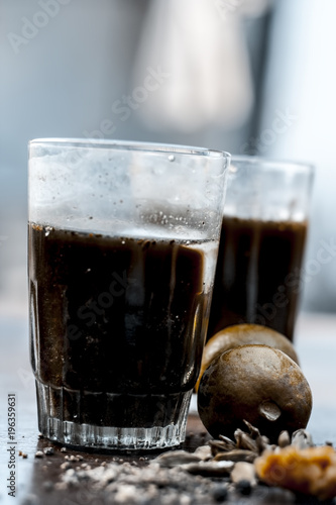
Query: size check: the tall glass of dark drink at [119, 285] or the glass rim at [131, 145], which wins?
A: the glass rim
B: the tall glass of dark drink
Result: B
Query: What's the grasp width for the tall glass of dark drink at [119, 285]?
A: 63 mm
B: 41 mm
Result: A
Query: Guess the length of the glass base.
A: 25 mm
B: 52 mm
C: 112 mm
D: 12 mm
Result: B
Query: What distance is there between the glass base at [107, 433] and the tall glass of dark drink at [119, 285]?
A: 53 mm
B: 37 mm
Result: A
